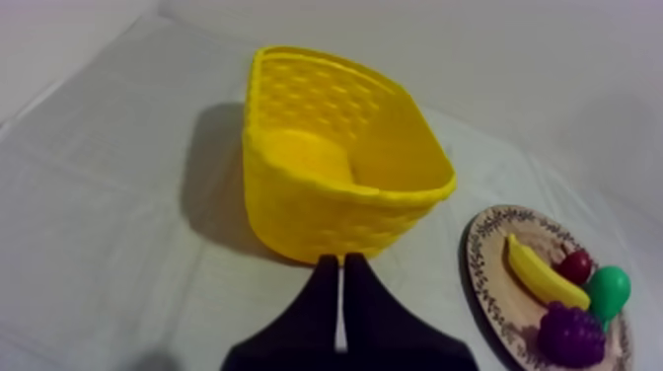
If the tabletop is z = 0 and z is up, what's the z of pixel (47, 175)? 0.0 centimeters
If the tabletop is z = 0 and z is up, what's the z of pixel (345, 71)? 10.0 centimeters
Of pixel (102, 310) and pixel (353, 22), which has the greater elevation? pixel (353, 22)
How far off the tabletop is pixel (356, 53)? 5.2 centimeters
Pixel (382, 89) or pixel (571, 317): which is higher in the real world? pixel (382, 89)
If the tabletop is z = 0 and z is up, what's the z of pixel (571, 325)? 6.1 centimeters
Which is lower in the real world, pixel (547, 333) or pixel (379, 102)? pixel (547, 333)
